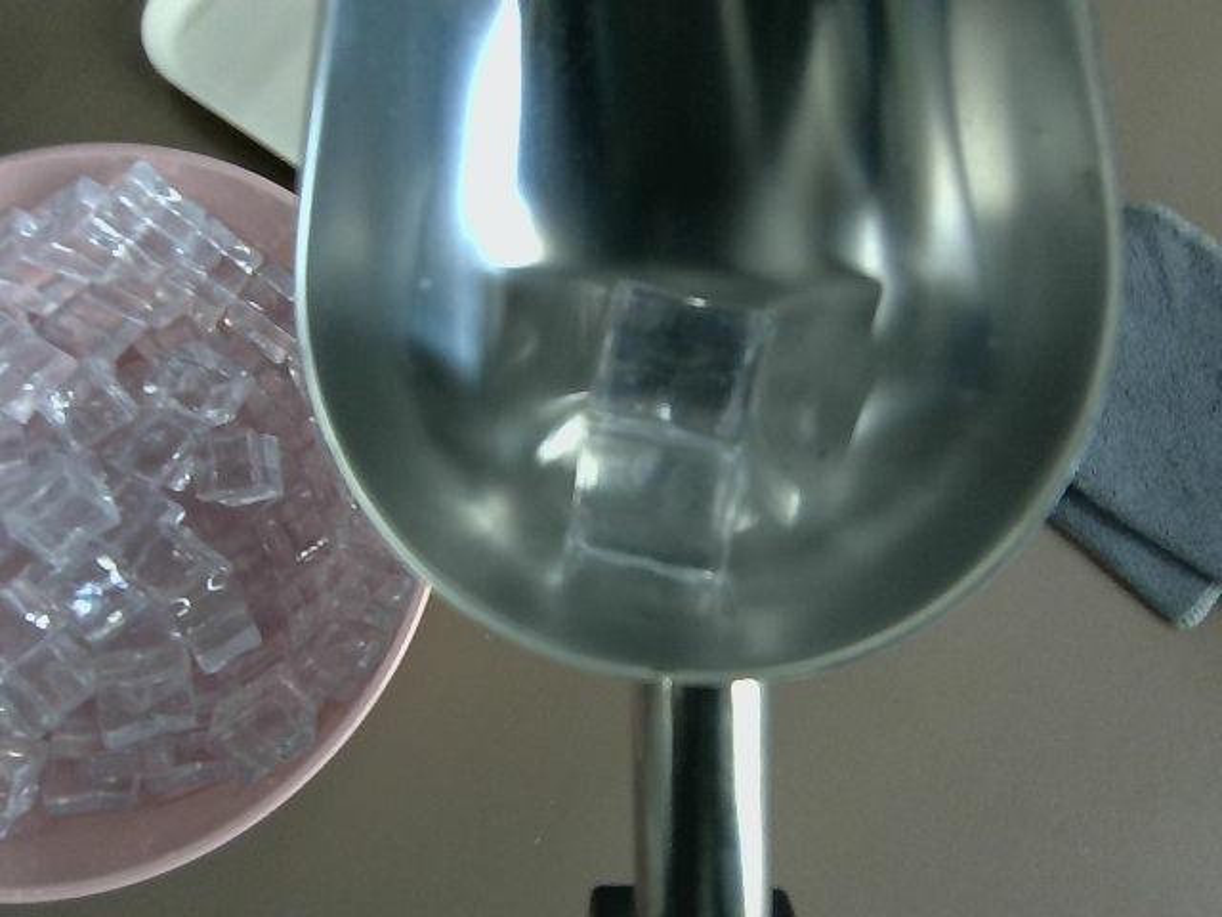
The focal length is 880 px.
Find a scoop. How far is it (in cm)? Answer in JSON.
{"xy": [707, 323], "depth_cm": 12.1}
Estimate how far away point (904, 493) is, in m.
0.123
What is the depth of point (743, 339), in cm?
12.0
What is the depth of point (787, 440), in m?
0.121
